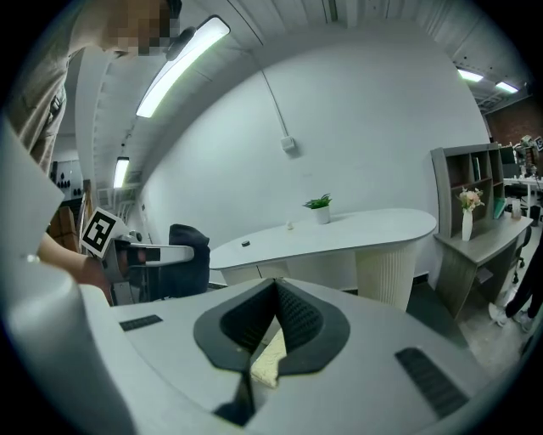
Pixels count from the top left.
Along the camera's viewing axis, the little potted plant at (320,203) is 68.5 centimeters out.
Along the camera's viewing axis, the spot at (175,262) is 15.1 centimeters out.
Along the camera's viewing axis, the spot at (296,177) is 91.0 centimeters out.
